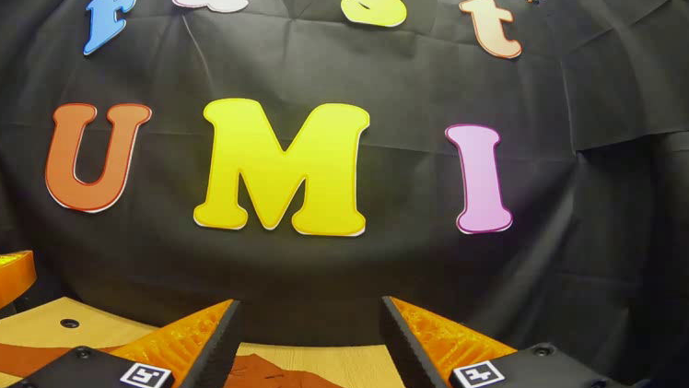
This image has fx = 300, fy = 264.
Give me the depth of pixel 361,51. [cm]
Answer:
63.6 cm
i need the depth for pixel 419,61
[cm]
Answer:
66.8 cm
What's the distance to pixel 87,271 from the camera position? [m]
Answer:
0.496 m
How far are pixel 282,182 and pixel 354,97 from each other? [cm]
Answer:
26.4 cm
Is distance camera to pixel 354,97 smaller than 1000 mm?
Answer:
Yes
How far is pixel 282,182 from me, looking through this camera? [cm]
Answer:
56.1 cm
